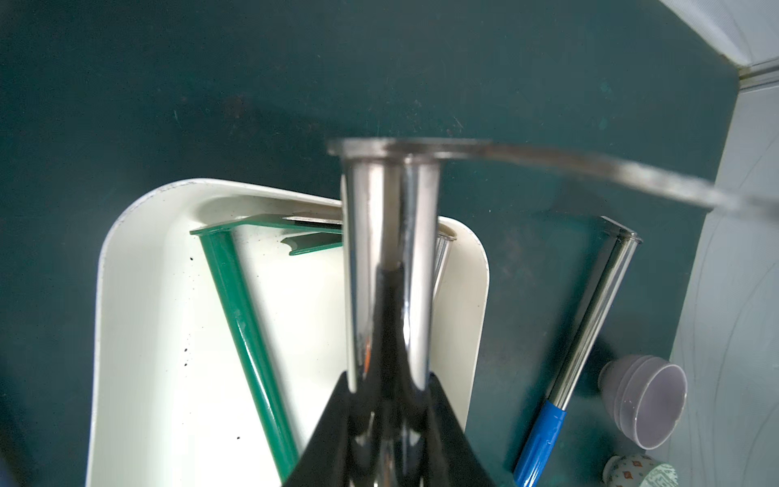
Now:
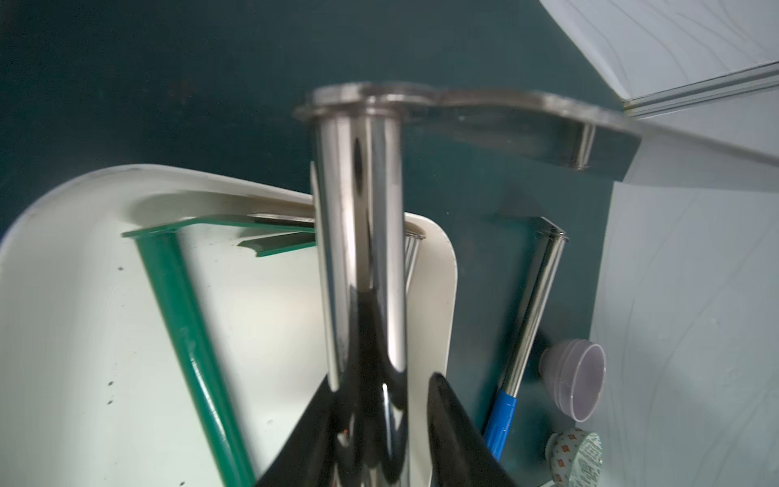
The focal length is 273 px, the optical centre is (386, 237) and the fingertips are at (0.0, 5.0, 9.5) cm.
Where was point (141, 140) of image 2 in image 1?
[201, 152]
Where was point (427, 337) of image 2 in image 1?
[454, 342]
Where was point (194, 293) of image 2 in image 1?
[245, 282]
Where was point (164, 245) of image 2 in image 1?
[221, 241]
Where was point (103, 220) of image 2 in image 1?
[177, 219]
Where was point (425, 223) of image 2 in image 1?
[455, 225]
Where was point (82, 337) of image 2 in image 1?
[164, 313]
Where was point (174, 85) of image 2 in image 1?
[230, 103]
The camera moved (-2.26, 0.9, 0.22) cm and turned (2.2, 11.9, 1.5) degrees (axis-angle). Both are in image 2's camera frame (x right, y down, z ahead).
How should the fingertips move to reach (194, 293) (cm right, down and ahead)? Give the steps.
Same point in image 1: (245, 282)
Lens distortion: small
With the camera's turn undone = (245, 282) rotated by (-2.2, -11.9, -1.5) degrees = (163, 305)
Shift in x = 163 - 194 = -31 px
Pixels from centre = 163 - 386 = -223 px
Depth = (focal length * move right - pixels from centre * move ahead) / shift = (273 * (-2.26) - (-223) * 0.22) / (-31) = (-616.98 - (-49.06)) / (-31) = -567.92 / (-31) = 18.3 cm
Right of the camera ≈ -12.9 cm
Down from the camera ≈ 3.5 cm
Offset = (right, down, depth) - fingertips = (-12.9, 3.5, 18.3) - (0.0, 5.0, 9.5) = (-12.9, -1.5, 8.8) cm
Between the fingers? no
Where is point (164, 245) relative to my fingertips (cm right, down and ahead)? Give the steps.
Same point in image 1: (221, 241)
Lens distortion: small
With the camera's turn undone = (221, 241) rotated by (-2.2, -11.9, -1.5) degrees = (131, 259)
Shift in x = 131 - 164 = -33 px
Pixels from centre = 131 - 386 = -255 px
Depth = (focal length * move right - pixels from centre * move ahead) / shift = (273 * (-2.26) - (-255) * 0.22) / (-33) = (-616.98 - (-56.1)) / (-33) = -560.88 / (-33) = 17.0 cm
Right of the camera = (x - centre x) * depth / focal length = (164 - 386) * 17.0 / 273 = -13.8 cm
Down from the camera = (y - centre y) * depth / focal length = (245 - 237) * 17.0 / 273 = 0.5 cm
Offset = (right, down, depth) - fingertips = (-13.8, 0.5, 17.0) - (0.0, 5.0, 9.5) = (-13.8, -4.5, 7.5) cm
Between the fingers? no
